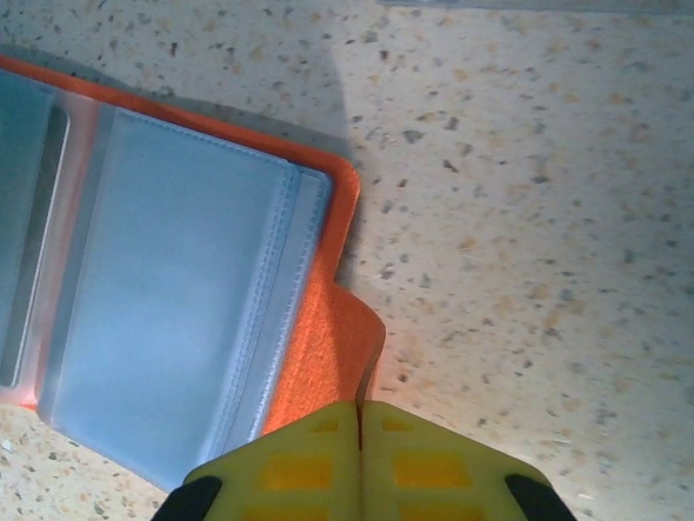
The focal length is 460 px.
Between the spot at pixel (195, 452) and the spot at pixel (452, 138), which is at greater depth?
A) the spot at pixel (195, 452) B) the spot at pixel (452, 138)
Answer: A)
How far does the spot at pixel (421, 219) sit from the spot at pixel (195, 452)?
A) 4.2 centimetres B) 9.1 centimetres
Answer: B)
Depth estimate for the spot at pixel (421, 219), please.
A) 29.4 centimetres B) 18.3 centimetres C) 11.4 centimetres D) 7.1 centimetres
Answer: C)
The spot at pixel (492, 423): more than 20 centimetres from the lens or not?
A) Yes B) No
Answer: B)
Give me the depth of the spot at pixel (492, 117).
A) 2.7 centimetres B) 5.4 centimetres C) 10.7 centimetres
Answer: C)
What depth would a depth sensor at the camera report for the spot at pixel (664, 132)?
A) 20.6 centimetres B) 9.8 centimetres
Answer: B)
